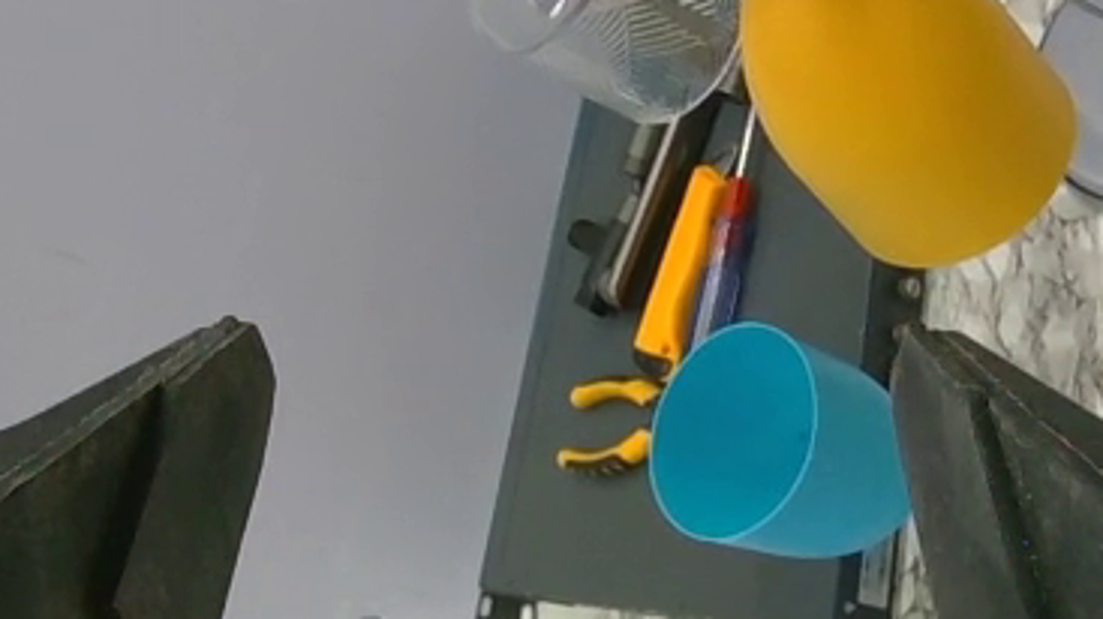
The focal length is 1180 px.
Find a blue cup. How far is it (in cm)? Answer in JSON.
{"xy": [773, 458], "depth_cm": 49.0}
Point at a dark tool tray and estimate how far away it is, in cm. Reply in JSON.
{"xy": [572, 539], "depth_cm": 68.1}
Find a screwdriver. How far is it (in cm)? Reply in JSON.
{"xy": [731, 232], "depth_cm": 64.6}
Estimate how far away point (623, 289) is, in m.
0.70
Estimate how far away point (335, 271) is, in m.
0.75
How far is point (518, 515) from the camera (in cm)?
72.9
